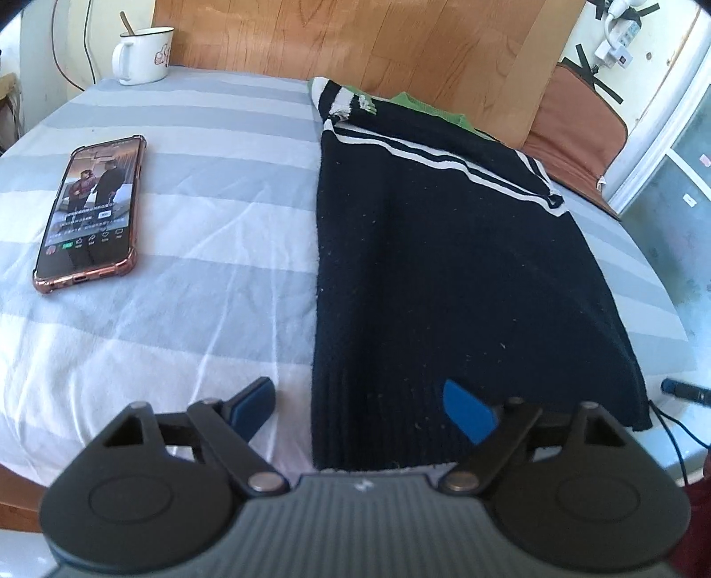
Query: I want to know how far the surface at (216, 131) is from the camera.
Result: 0.278 m
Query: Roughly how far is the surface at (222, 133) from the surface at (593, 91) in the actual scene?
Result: 0.767 m
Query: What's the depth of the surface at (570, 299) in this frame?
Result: 0.274 m
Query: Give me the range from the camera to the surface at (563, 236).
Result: 0.358 m
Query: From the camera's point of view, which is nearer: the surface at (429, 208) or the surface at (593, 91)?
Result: The surface at (429, 208)
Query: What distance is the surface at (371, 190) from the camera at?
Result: 0.273 m
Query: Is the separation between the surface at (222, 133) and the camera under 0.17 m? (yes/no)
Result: No
